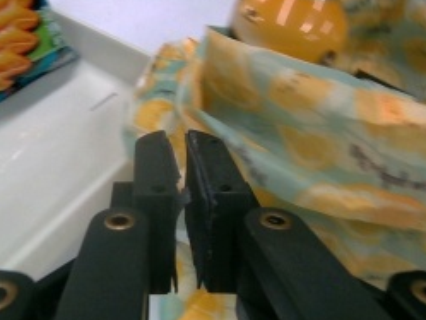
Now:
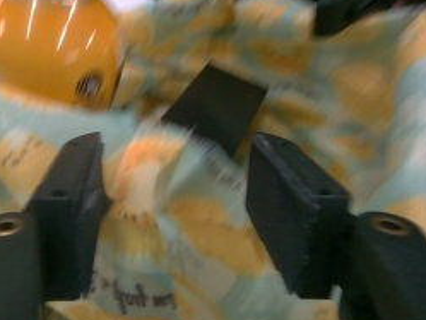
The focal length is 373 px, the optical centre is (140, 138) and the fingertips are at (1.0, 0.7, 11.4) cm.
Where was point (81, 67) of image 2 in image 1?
[322, 47]
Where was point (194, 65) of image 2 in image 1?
[343, 61]
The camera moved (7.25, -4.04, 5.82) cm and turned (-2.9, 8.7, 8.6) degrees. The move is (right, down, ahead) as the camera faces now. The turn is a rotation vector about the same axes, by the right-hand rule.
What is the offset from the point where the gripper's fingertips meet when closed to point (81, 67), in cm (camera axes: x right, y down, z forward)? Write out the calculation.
In image 1: (322, 47)
Lens distortion: small
Without the rotation = (322, 47) rotated by (2.9, -8.7, -8.6) degrees = (243, 11)
Disparity in x = 243 - 81 = 162 px
Pixels from centre = 243 - 140 = 103 px
Depth = (focal length * move right - pixels from centre * move ahead) / disparity = (373 * 7.25 - 103 * 5.82) / 162 = (2704.25 - 599.46) / 162 = 2104.79 / 162 = 13.0 cm
Right of the camera = (x - centre x) * depth / focal length = (81 - 140) * 13.0 / 373 = -2.1 cm
Down from the camera = (y - centre y) * depth / focal length = (67 - 138) * 13.0 / 373 = -2.5 cm
From the fingertips = (right, down, depth) - fingertips = (-2.1, -2.5, 13.0) - (1.0, 0.7, 11.4) = (-3.1, -3.2, 1.6) cm
If I closed now, would that point be between the fingertips? no
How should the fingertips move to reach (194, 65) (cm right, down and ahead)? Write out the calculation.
In image 1: (343, 61)
Lens distortion: small
Without the rotation = (343, 61) rotated by (2.9, -8.7, -8.6) degrees = (263, 23)
Disparity in x = 263 - 194 = 69 px
Pixels from centre = 263 - 140 = 123 px
Depth = (focal length * move right - pixels from centre * move ahead) / disparity = (373 * 7.25 - 123 * 5.82) / 69 = (2704.25 - 715.86) / 69 = 1988.39 / 69 = 28.8 cm
Right of the camera = (x - centre x) * depth / focal length = (194 - 140) * 28.8 / 373 = 4.2 cm
Down from the camera = (y - centre y) * depth / focal length = (65 - 138) * 28.8 / 373 = -5.6 cm
From the fingertips = (right, down, depth) - fingertips = (4.2, -5.6, 28.8) - (1.0, 0.7, 11.4) = (3.2, -6.3, 17.4) cm
If I closed now, would that point be between the fingertips? no
